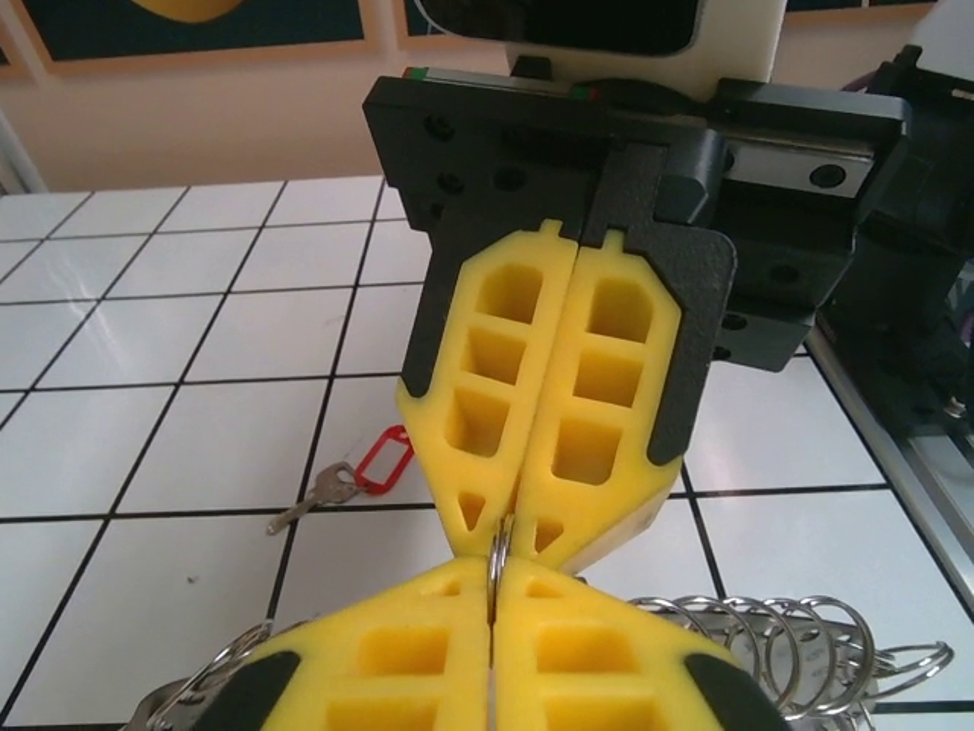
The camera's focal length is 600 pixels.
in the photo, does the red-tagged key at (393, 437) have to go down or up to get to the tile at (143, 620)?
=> down
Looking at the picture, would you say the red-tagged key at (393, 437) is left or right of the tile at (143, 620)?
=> right
